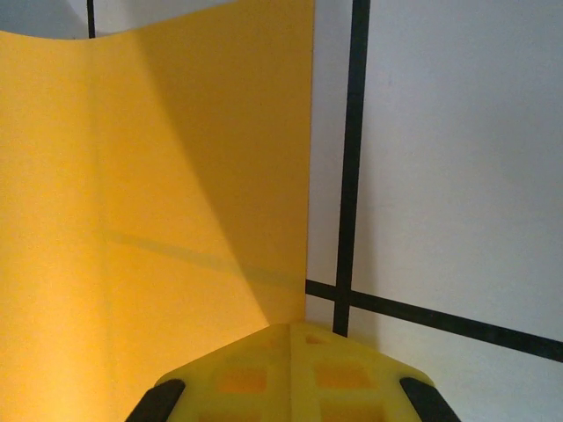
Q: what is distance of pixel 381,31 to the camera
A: 7.2 cm
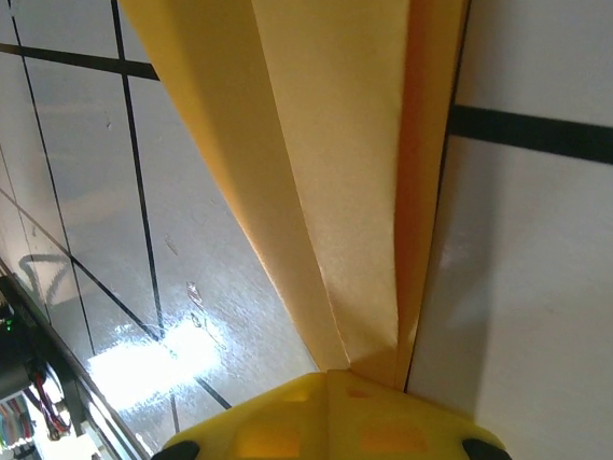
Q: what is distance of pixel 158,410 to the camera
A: 19.3 cm
